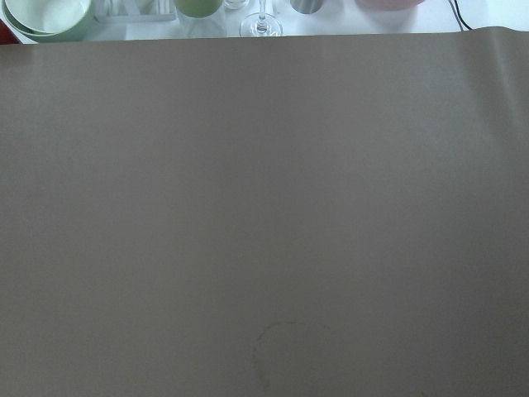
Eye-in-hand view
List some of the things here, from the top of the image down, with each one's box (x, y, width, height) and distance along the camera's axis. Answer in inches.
wine glass: [240, 0, 43, 37]; 24.4 in
light green bowl: [2, 0, 92, 43]; 22.5 in
clear glass: [174, 0, 52, 38]; 21.3 in
red object: [0, 20, 20, 25]; 21.2 in

